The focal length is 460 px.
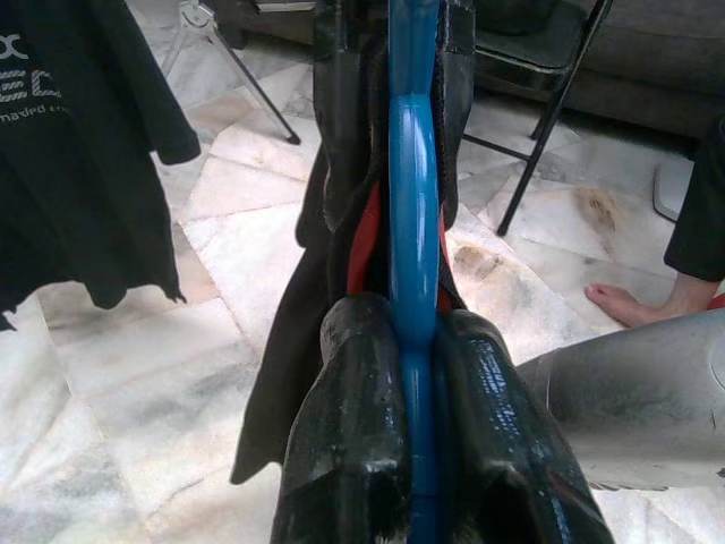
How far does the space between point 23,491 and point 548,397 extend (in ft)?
2.771

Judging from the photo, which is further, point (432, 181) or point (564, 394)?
point (564, 394)

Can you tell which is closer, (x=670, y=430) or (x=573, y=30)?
(x=670, y=430)

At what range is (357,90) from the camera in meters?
0.117

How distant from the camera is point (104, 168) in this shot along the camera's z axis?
24.60 inches

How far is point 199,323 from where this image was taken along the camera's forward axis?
3.062 feet

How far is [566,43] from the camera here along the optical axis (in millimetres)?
896

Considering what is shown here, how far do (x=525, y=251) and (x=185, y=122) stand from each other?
0.822 m

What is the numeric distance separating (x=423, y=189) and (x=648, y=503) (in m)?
1.031

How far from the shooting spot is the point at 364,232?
0.344ft

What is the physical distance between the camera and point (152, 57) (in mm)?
550

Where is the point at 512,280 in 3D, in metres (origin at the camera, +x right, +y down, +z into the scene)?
(0.338, 0.015, 1.071)

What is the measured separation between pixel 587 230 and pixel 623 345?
39.27 inches

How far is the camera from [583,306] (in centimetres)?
104.9

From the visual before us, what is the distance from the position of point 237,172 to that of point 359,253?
1.190 m

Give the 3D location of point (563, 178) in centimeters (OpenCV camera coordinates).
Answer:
(55.0, -26.8, 128.8)

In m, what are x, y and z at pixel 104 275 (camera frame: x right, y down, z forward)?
(-0.442, 0.003, 0.772)

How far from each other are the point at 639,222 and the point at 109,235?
1.229 m

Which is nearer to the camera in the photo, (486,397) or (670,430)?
(486,397)

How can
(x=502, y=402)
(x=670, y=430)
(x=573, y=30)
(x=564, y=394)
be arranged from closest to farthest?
(x=502, y=402) → (x=670, y=430) → (x=564, y=394) → (x=573, y=30)

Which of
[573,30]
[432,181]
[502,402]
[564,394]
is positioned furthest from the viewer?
[573,30]

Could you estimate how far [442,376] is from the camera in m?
0.074

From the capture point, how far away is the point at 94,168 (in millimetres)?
626
